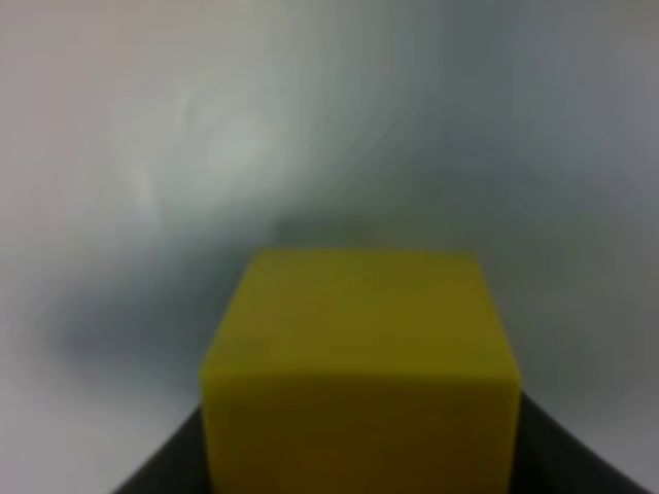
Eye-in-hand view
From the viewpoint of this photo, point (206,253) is 14 centimetres away.
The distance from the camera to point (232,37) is 12 centimetres.
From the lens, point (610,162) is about 13 centimetres away.
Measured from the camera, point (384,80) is 12 centimetres away.
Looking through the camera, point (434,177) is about 13 centimetres away.
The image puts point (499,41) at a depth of 12 centimetres.
